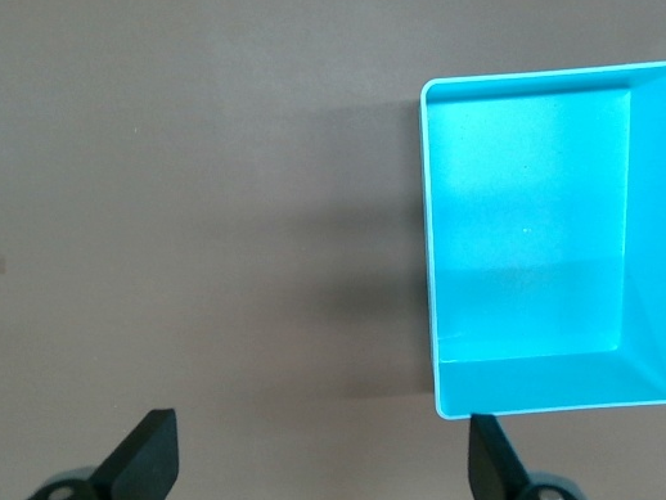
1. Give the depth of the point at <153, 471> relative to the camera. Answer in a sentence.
The camera sees the point at <153, 471> at a depth of 13.6 centimetres.
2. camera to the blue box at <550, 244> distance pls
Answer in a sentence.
The camera is separated from the blue box at <550, 244> by 53.6 centimetres.
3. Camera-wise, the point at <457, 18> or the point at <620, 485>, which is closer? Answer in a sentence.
Of the point at <457, 18> and the point at <620, 485>, the one in front from the camera's view is the point at <457, 18>.
